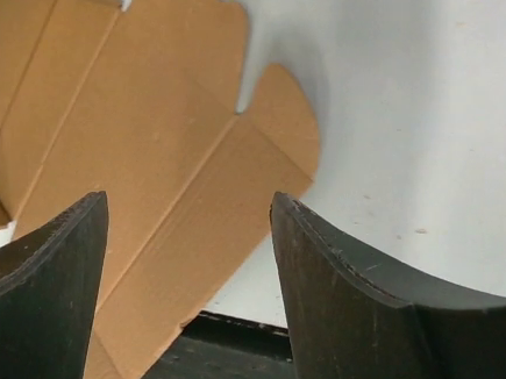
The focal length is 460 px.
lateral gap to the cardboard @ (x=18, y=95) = Left 11.5 cm
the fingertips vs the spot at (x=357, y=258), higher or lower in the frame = Higher
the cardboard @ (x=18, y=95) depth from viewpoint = 30.9 cm
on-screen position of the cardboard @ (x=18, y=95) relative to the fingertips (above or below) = Above
